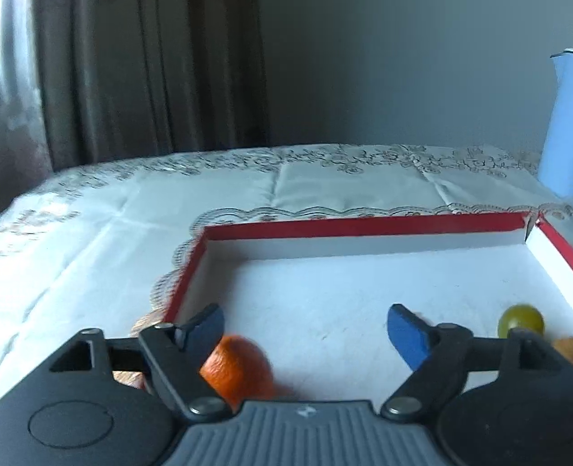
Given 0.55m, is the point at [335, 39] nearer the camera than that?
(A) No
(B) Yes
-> (A) No
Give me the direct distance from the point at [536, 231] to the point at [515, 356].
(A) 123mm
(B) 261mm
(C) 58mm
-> (B) 261mm
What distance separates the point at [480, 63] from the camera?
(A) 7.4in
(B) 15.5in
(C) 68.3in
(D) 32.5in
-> (D) 32.5in
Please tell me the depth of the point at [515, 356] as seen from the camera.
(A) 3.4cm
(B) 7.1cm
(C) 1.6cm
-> (B) 7.1cm
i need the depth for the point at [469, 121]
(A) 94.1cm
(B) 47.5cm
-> (A) 94.1cm
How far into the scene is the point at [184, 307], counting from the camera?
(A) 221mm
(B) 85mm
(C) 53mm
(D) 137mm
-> (A) 221mm
